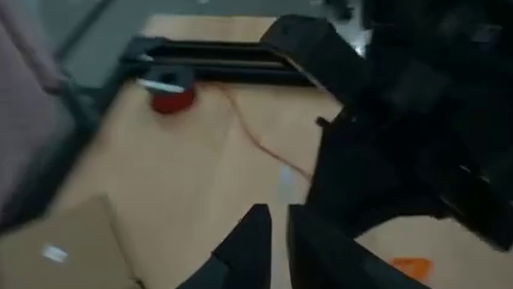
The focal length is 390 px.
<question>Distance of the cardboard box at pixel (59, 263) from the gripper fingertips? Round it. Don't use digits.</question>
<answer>Twenty-seven centimetres</answer>
